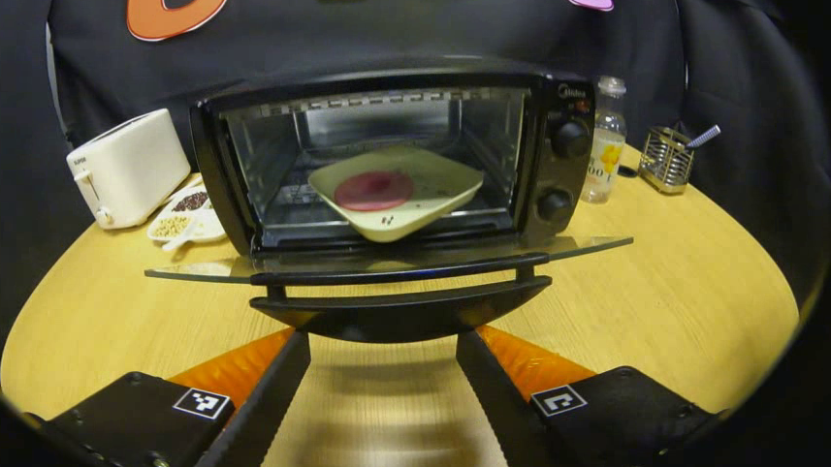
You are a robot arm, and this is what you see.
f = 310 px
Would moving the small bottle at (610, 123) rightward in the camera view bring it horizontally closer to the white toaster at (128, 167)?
no
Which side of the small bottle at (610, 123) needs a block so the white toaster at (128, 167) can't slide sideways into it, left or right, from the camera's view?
left
